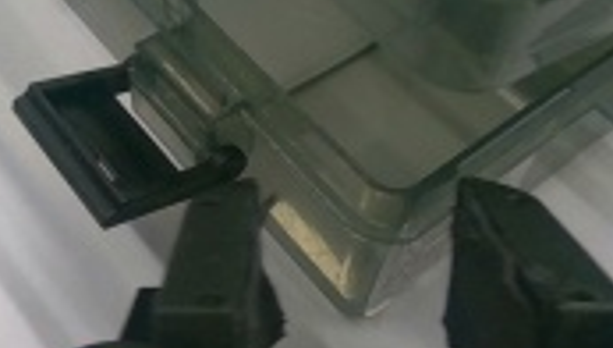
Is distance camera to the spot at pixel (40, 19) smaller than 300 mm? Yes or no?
Yes.
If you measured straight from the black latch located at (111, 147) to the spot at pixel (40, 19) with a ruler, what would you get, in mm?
Approx. 66 mm.
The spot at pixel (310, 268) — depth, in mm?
Approx. 131 mm.
